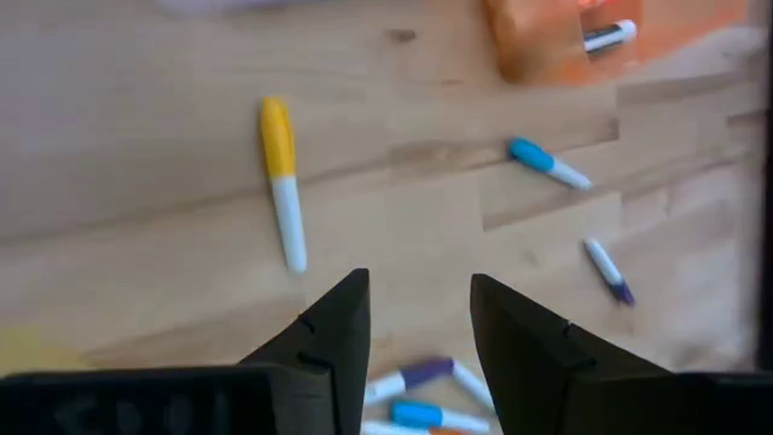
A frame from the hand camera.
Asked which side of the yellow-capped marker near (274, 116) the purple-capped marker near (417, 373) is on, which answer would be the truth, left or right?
right

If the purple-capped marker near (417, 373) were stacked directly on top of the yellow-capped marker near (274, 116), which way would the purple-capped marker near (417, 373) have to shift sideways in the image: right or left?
left

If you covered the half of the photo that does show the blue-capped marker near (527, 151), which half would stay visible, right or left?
left

